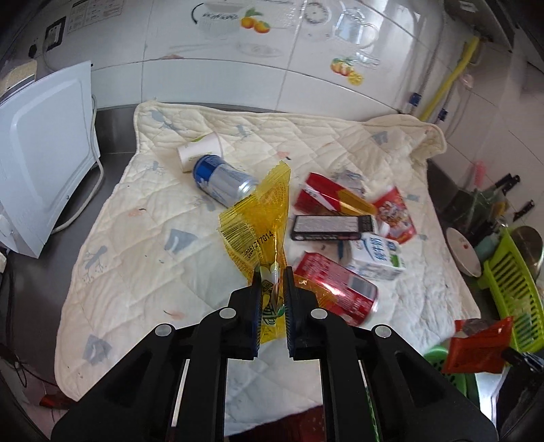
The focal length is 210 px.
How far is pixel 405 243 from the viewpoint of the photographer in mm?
395

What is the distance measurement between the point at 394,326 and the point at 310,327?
0.907ft

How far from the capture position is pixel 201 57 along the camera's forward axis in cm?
32.3

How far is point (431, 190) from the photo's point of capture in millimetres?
632

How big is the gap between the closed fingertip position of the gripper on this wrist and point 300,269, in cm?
10.4

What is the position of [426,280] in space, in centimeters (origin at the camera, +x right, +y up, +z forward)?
(31.0, -12.4, 33.0)

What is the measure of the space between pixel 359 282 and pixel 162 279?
0.242 metres

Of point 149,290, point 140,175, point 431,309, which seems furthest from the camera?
point 140,175

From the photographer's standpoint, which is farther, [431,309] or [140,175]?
[140,175]

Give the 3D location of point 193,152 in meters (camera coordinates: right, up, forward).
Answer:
(-0.148, 0.125, 0.355)

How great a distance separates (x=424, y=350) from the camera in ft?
0.746

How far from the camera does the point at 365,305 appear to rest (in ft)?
0.675

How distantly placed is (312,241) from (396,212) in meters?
0.175

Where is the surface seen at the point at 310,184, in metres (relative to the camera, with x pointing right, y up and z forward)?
(0.062, 0.058, 0.343)

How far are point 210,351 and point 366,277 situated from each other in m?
0.305

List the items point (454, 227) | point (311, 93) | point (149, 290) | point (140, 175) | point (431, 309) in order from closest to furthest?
point (149, 290)
point (431, 309)
point (140, 175)
point (311, 93)
point (454, 227)

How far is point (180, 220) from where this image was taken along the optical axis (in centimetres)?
30.3

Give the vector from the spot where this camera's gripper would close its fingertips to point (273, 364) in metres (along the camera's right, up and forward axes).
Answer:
(0.000, -0.128, 0.063)

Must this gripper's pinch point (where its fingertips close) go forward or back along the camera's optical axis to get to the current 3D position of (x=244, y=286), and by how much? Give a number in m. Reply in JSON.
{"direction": "forward", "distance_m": 0.126}

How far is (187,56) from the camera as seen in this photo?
1.026ft

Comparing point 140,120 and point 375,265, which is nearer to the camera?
point 375,265

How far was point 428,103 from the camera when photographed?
444 millimetres

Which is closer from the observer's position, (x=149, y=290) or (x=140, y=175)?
(x=149, y=290)

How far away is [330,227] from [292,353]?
257 mm

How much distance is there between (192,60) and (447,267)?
747 millimetres

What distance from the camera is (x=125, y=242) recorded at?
24.7cm

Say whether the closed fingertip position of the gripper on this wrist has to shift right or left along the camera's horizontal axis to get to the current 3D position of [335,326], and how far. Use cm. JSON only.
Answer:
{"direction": "right", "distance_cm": 2.3}
